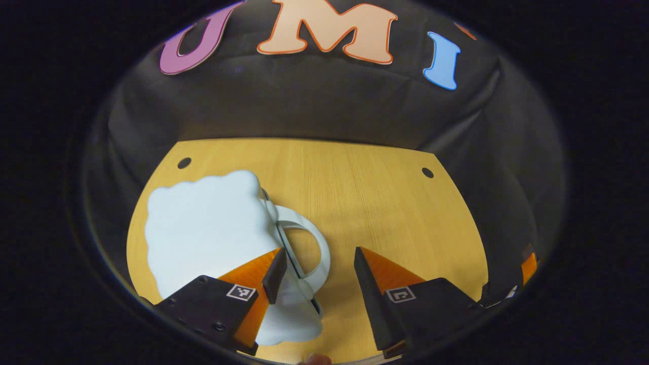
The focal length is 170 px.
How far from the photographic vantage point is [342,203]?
1.230 feet

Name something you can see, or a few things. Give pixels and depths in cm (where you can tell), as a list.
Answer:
- wooden table (370, 203): 38.7 cm
- small pale-blue suitcase (208, 228)

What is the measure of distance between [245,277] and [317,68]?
1.452 ft

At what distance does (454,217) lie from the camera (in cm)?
37.7

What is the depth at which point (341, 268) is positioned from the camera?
0.874 feet

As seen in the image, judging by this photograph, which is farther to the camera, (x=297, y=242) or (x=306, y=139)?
(x=306, y=139)

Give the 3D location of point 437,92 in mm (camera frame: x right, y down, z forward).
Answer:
(360, -335, 337)

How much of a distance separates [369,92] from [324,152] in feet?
0.80

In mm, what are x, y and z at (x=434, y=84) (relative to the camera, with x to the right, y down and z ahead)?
(338, -348, 316)

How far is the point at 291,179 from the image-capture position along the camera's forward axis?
400 millimetres

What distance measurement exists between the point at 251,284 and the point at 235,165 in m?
0.40

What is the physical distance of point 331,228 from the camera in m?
0.33

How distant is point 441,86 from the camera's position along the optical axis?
315mm

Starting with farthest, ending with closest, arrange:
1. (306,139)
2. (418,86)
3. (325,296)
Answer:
(306,139), (418,86), (325,296)

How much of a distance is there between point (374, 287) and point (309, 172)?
371 mm

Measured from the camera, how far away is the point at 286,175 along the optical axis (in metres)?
0.41

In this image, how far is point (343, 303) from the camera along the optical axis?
21.6 cm

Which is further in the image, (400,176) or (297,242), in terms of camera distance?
(400,176)
